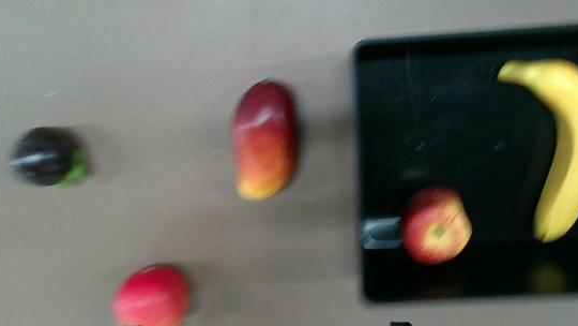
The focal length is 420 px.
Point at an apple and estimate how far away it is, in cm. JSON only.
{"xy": [436, 224], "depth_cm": 40.2}
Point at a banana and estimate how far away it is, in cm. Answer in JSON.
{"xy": [557, 80], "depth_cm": 38.5}
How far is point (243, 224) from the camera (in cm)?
47.9
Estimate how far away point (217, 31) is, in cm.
41.7
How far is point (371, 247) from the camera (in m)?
0.474
